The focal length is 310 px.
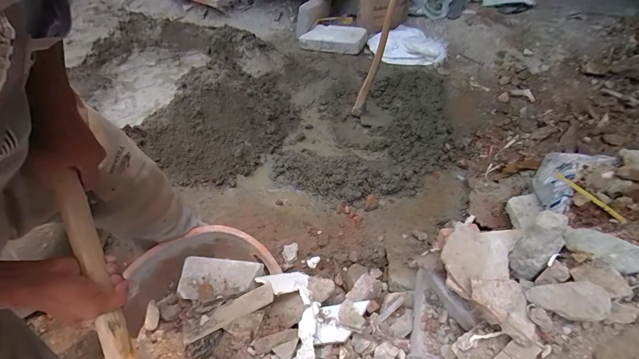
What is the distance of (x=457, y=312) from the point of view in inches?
24.34

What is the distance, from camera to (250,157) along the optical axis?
4.352ft

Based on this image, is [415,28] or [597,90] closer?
[597,90]

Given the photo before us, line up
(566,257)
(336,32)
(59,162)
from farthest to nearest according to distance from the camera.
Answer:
(336,32), (566,257), (59,162)

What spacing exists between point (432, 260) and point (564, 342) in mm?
227

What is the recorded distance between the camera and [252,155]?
4.377 feet

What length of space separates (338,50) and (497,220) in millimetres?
1268

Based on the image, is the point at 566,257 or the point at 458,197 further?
the point at 458,197

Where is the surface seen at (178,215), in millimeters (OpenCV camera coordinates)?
(-364, 92, 809)

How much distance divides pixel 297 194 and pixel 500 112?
39.25 inches

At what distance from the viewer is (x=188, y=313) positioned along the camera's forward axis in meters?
0.729

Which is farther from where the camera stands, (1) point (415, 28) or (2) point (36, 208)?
(1) point (415, 28)

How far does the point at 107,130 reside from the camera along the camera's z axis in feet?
1.871

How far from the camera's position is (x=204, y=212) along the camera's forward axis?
3.785 ft

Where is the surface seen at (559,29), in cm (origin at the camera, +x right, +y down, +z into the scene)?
(114.3, -71.2, 148.6)

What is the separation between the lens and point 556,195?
752mm

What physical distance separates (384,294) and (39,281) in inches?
29.85

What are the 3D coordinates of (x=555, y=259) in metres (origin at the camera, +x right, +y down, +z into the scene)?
(0.420, 0.143, 0.556)

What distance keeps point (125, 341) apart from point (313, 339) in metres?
0.414

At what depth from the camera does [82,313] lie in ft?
1.260

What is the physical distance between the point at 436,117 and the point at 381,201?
50.5cm

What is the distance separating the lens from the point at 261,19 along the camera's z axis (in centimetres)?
203.5

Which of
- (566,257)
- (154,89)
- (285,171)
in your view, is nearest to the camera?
(566,257)
